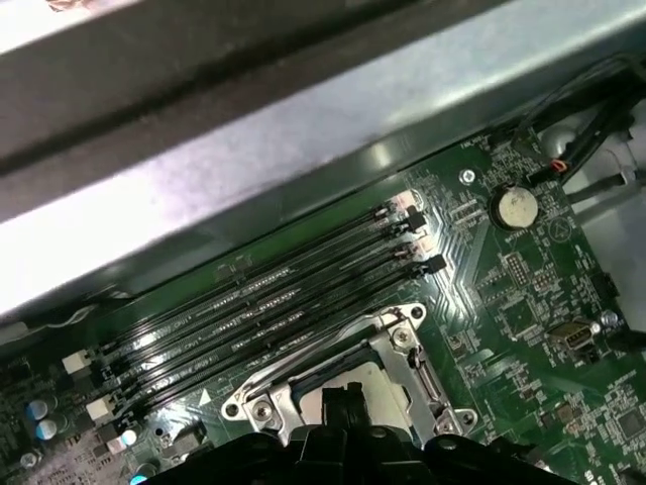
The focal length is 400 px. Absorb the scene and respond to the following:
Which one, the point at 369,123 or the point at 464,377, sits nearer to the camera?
the point at 369,123

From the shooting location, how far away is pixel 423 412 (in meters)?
0.179

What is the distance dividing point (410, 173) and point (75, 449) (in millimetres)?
192

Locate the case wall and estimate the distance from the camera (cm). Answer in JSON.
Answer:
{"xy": [252, 163], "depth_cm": 3.4}

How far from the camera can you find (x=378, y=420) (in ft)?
0.575

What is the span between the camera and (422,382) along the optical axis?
7.07 inches

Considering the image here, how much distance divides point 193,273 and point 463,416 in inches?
5.57

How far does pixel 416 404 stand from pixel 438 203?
93mm

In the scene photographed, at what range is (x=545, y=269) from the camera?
196 mm

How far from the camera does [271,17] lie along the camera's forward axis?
3.3cm

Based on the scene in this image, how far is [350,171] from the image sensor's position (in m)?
0.138

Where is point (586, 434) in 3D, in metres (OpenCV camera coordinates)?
(0.131, 0.092, 0.194)

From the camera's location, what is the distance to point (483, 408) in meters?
0.189

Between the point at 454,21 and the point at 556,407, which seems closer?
the point at 454,21

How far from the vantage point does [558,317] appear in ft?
0.642

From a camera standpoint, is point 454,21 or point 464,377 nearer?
point 454,21

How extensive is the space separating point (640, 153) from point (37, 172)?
10.92 inches

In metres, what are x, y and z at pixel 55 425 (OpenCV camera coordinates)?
(-0.108, 0.073, 0.161)
